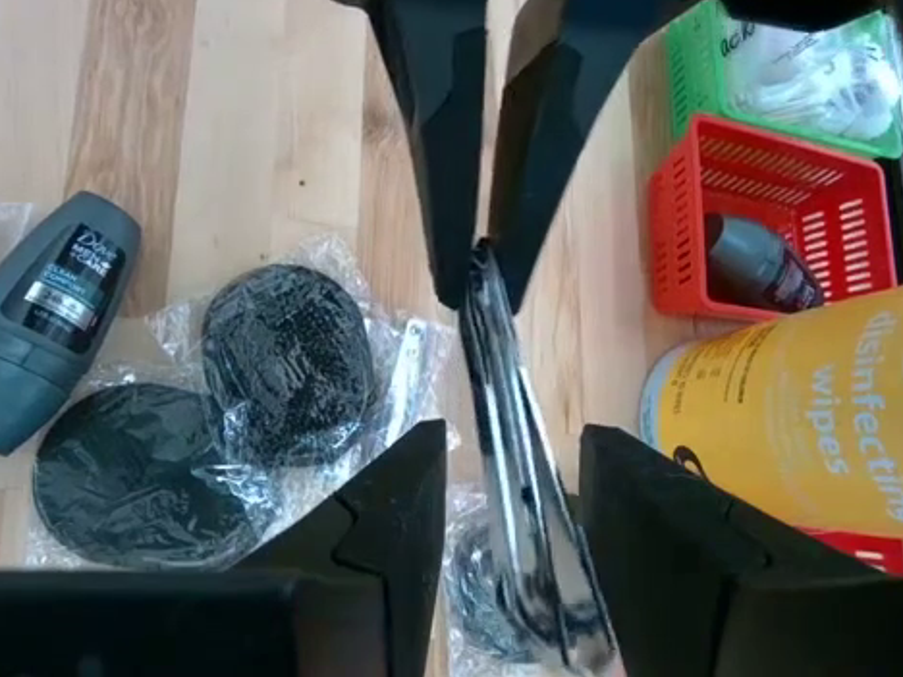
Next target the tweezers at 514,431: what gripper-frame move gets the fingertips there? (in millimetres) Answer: left by 0, up by 2 and forward by 1
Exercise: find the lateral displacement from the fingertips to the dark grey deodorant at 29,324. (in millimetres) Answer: left by 167
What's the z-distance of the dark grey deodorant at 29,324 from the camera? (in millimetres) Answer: 228
